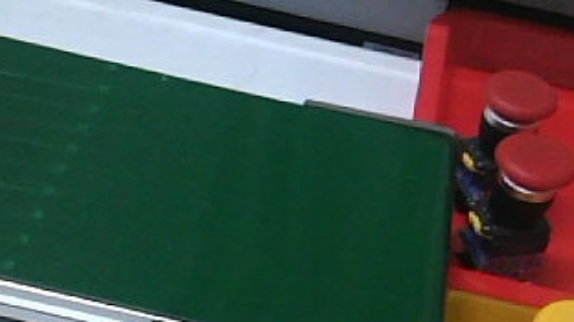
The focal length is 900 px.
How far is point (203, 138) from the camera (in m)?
0.409
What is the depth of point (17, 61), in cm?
42.9
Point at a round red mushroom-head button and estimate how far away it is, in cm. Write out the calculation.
Location: (519, 96)
Edge pixels: (486, 97), (556, 97)
Span in pixels = 556 - 486 = 70 px
Actual span: about 3.5 cm
Depth = focal length * actual span / span in pixels = 900 * 3.5 / 70 = 45.0 cm
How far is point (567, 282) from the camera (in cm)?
47.2
